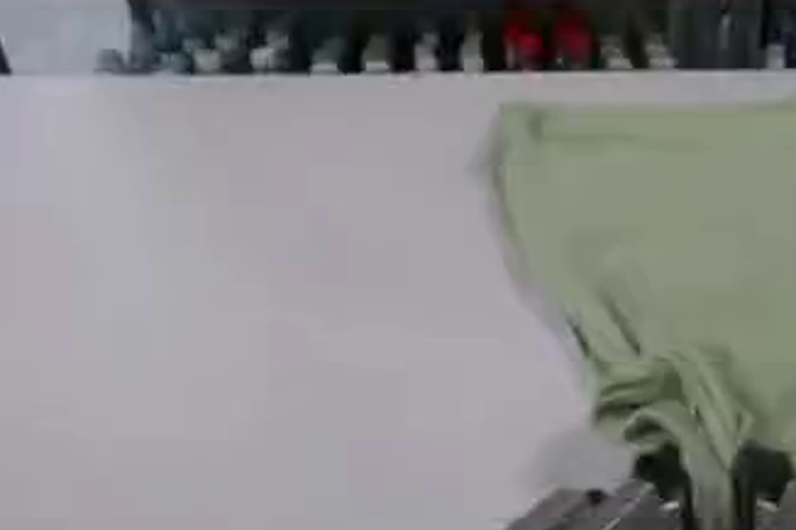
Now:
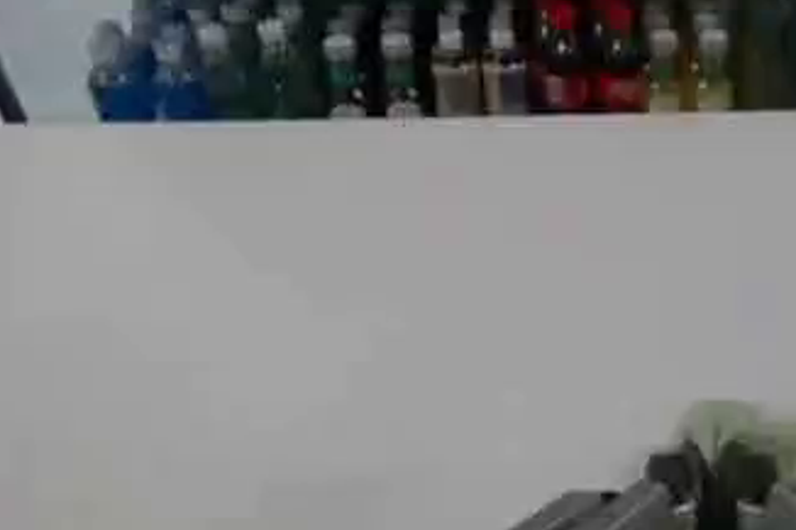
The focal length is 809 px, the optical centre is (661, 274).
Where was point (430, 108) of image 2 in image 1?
hidden
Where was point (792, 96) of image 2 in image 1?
hidden
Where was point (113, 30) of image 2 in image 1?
[114, 58]
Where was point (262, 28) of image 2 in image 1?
[253, 54]
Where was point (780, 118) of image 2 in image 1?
[698, 76]
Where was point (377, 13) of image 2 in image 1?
[358, 45]
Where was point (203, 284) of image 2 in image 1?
[266, 165]
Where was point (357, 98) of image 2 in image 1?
hidden
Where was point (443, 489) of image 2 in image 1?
[452, 261]
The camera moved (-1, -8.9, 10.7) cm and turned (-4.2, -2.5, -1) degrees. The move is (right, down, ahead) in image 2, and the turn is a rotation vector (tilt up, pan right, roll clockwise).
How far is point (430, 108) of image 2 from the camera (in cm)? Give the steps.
Match in image 1: hidden, so can't triangulate
Depth by eye ≈ 113.4 cm
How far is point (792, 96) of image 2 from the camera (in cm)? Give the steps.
Match in image 1: hidden, so can't triangulate
Depth by eye ≈ 108.3 cm
